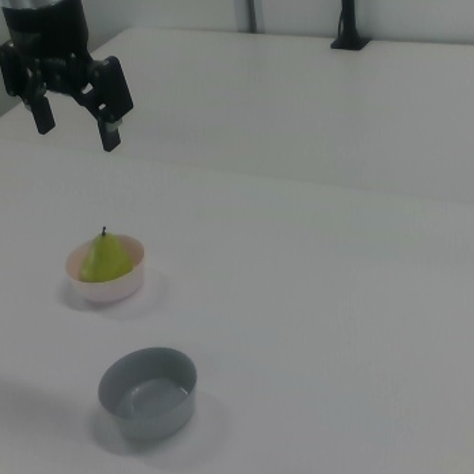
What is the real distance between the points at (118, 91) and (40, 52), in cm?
8.4
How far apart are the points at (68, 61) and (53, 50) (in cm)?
2.5
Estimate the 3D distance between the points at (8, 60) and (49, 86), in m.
0.05
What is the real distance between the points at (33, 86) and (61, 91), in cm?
3.4
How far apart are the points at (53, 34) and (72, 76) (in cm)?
5.4
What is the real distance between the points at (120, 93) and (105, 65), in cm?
3.8
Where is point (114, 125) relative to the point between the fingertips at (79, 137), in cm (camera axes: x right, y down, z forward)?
4.4, -0.9, -4.1
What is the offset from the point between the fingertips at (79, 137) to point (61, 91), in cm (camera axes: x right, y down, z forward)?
-0.9, -4.3, -4.9
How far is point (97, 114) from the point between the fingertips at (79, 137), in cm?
6.8
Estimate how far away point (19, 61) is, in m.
0.86
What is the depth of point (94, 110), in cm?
83.7
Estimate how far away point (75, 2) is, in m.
0.79
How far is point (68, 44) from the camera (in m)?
0.80
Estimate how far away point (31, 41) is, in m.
0.79
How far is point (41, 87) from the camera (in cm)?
87.2
